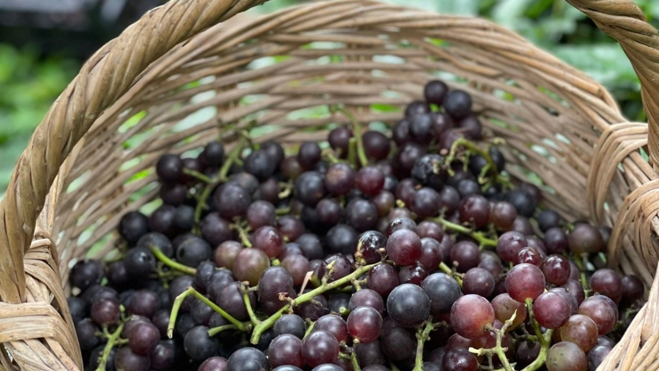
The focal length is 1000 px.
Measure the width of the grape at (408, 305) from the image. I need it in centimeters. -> The grape at (408, 305): about 1.7 centimeters.
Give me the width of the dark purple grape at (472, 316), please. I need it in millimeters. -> roughly 17 millimeters
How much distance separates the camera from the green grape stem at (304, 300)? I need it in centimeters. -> It's 40.1 centimeters away.
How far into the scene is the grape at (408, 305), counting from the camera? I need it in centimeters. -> I'd estimate 38.0 centimeters.
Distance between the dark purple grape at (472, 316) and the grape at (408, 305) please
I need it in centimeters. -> Approximately 2.5 centimeters.
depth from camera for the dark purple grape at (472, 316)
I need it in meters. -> Its depth is about 0.380 meters.
